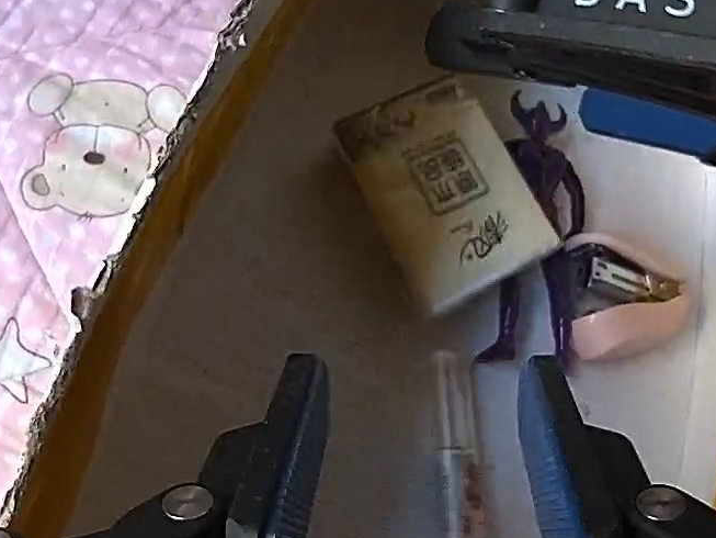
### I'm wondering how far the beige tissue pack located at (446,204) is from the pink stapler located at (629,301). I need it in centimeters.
about 8.7 cm

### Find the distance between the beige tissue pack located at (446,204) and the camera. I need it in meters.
about 0.229 m

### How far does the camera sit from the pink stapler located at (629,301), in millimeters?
about 255 mm

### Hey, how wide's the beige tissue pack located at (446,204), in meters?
about 0.055 m

